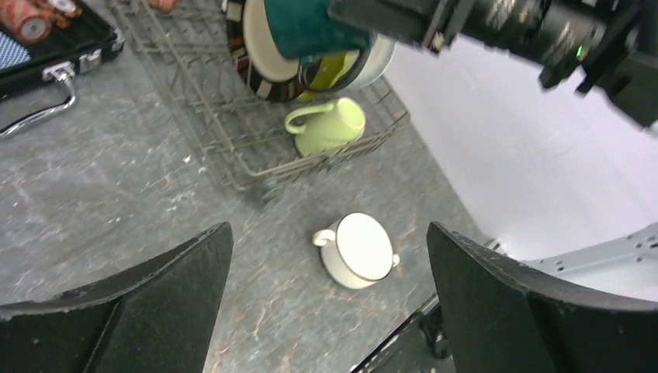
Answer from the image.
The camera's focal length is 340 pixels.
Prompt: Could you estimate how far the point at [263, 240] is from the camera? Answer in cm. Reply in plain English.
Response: From the lens, the point at [263, 240] is about 46.0 centimeters away.

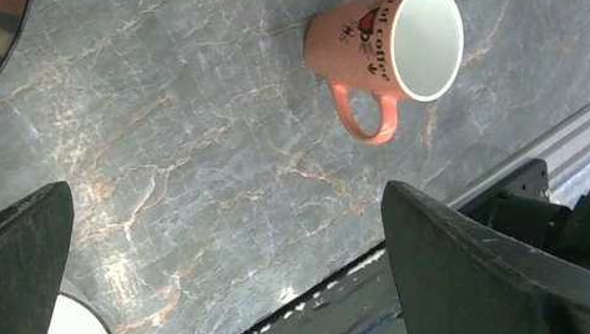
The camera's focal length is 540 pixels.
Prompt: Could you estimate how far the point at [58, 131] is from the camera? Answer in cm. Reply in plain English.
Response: From the lens, the point at [58, 131] is about 27.6 centimeters away.

